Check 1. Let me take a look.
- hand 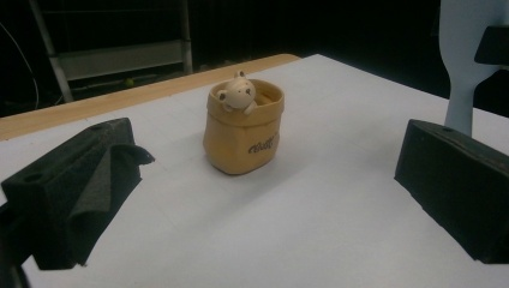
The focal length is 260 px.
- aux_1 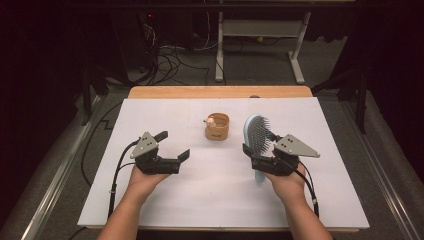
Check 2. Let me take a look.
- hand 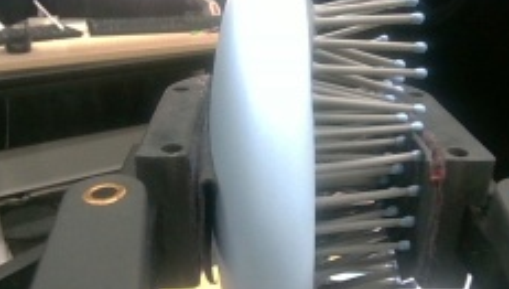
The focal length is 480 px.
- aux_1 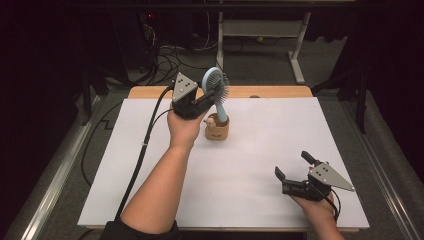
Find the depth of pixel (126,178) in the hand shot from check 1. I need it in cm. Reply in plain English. The picture puts pixel (126,178) in the hand shot from check 1 at a depth of 8.1 centimeters.
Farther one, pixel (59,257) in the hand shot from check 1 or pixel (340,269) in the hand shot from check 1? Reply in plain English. Comparing pixel (340,269) in the hand shot from check 1 and pixel (59,257) in the hand shot from check 1, the more distant object is pixel (340,269) in the hand shot from check 1.
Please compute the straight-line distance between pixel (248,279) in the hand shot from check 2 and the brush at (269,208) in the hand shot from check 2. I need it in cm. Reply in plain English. The brush at (269,208) in the hand shot from check 2 lies at a distance from pixel (248,279) in the hand shot from check 2 of about 1.3 centimeters.
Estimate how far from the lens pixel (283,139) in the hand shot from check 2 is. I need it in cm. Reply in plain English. Seen from the camera, pixel (283,139) in the hand shot from check 2 lies at a depth of 7.9 centimeters.
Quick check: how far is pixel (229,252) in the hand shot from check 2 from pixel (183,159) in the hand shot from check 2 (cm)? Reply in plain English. The actual distance between pixel (229,252) in the hand shot from check 2 and pixel (183,159) in the hand shot from check 2 is close to 1.8 centimeters.
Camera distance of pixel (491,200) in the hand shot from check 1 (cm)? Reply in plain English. The distance from the camera to pixel (491,200) in the hand shot from check 1 is 6.4 centimeters.
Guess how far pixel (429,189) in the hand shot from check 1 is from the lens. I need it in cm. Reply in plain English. Looking through the camera, pixel (429,189) in the hand shot from check 1 is about 8.0 centimeters away.
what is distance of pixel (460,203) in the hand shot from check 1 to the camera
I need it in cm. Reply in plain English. The distance from the camera to pixel (460,203) in the hand shot from check 1 comes out to 7.1 centimeters.
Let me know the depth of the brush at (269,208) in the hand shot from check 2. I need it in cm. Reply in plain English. The camera is separated from the brush at (269,208) in the hand shot from check 2 by 7.9 centimeters.
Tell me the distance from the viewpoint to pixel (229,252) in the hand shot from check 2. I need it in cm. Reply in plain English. Pixel (229,252) in the hand shot from check 2 sits 8.4 centimeters from the camera.
